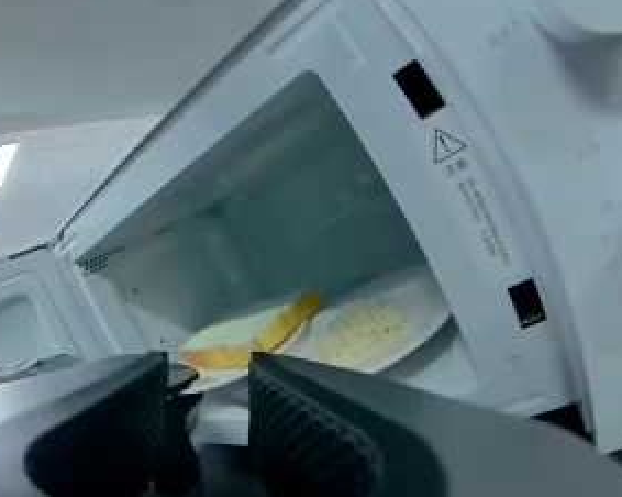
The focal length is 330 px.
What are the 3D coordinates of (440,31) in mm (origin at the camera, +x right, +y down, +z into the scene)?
(46, -67, 97)

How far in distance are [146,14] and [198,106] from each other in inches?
126.55

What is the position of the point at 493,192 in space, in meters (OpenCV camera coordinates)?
(0.076, -0.021, 0.136)

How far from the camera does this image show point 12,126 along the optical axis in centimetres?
135.1

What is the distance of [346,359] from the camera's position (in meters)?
0.23

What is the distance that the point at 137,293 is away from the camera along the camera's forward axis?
1.088 feet

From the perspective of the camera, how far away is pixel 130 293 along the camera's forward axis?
32.3cm

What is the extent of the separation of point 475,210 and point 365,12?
0.10 meters

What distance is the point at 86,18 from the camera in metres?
1.76

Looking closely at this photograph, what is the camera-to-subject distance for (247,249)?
488 millimetres

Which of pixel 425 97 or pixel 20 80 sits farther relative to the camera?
pixel 20 80

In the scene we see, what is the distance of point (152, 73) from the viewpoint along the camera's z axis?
2.27m

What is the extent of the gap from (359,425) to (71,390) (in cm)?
6.7

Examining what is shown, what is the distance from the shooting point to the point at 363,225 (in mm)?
425

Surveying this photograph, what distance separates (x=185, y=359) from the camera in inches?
12.52

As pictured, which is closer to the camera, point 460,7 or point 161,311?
point 460,7

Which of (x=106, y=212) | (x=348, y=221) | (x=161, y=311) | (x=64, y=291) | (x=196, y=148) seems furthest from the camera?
(x=348, y=221)

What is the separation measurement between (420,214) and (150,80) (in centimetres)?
280.8

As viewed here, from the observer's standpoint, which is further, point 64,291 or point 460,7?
point 64,291

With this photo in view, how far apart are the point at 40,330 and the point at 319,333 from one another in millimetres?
249

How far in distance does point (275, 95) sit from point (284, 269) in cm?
34.1

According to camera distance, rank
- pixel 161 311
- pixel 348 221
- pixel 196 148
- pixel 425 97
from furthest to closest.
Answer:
pixel 348 221 > pixel 161 311 > pixel 196 148 > pixel 425 97

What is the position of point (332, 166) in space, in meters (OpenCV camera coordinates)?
(0.029, -0.100, 0.410)
